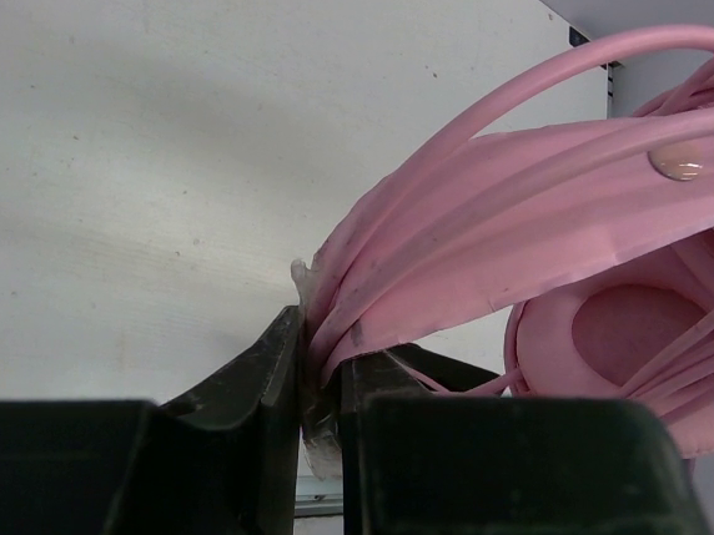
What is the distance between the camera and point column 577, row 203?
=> approx. 10.5 cm
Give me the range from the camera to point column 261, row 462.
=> approx. 6.8 cm
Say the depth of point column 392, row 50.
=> approx. 58.4 cm
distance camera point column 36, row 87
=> approx. 37.5 cm
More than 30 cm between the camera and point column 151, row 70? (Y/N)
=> Y
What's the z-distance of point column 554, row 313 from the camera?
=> approx. 22.1 cm
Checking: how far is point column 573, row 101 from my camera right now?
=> approx. 79.2 cm
